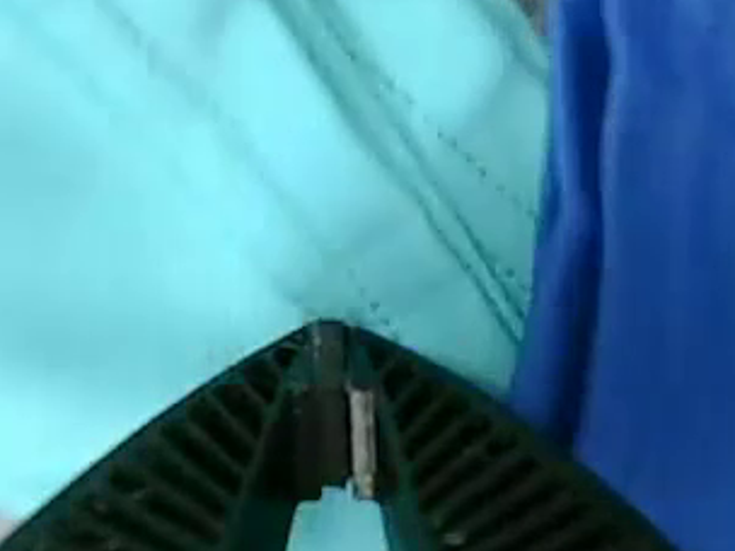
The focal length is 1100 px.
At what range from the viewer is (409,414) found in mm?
111

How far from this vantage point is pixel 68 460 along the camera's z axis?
0.410ft

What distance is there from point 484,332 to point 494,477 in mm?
25

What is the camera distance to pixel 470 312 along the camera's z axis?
4.80 inches

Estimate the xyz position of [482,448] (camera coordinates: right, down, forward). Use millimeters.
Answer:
(11, 16, 105)

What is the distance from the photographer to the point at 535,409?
4.87 inches

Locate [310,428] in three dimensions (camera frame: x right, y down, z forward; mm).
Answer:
(-6, 16, 116)

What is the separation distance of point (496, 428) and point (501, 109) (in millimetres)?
34

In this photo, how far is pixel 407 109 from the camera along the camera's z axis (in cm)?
11.5

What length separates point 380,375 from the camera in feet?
0.375

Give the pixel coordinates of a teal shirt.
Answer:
(6, 97)

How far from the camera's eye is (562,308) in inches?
4.75

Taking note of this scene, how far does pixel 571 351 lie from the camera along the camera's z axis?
12.3cm
